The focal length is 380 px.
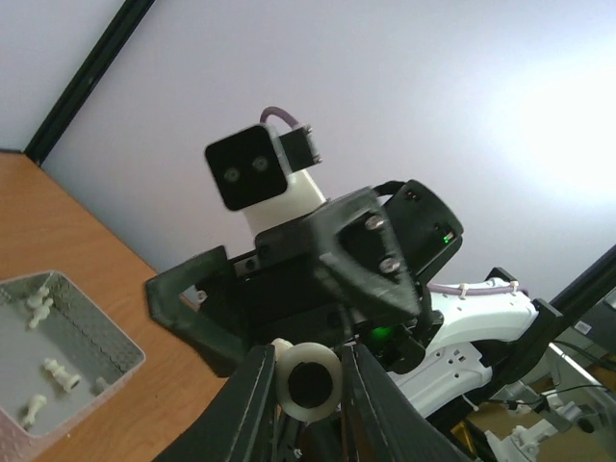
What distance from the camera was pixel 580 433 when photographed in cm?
79.4

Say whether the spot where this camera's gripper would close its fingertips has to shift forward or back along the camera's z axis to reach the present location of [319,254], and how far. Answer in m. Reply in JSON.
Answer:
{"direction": "forward", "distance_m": 0.026}

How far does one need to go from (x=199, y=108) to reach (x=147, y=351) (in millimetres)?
479

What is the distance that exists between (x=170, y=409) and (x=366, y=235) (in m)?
0.454

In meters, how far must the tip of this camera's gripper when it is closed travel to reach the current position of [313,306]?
0.099

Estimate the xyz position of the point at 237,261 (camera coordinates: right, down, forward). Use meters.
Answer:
(-0.038, 0.016, 0.211)

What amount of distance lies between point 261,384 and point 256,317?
0.129 metres

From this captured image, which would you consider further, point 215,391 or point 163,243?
point 163,243

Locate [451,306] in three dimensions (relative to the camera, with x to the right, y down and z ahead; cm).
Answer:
(14.1, 7.1, 36.0)

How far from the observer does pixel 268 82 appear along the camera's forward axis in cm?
74.3

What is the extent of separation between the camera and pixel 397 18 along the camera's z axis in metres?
0.699

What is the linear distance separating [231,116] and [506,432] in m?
1.428

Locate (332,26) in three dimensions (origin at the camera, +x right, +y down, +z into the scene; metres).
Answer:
(0.053, -0.393, 0.714)

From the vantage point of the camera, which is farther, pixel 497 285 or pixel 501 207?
pixel 501 207

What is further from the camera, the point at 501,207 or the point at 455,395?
the point at 501,207

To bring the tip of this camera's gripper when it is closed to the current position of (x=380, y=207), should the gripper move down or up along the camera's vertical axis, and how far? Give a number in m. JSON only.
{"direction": "up", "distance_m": 0.047}

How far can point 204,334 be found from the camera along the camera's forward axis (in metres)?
0.149

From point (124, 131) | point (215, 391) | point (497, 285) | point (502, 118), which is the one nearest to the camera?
point (497, 285)

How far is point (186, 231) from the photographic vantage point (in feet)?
2.631

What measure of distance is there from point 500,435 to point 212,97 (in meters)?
1.476

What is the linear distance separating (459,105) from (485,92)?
0.168 feet

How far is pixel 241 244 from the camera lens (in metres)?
0.794

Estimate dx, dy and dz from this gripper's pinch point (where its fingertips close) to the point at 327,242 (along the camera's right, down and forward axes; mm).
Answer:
(6, -31, 32)

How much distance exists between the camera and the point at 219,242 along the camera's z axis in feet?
2.619

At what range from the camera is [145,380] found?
51.3 centimetres

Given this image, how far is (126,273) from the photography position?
67.1cm

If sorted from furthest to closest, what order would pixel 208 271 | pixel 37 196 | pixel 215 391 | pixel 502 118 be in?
pixel 502 118, pixel 37 196, pixel 215 391, pixel 208 271
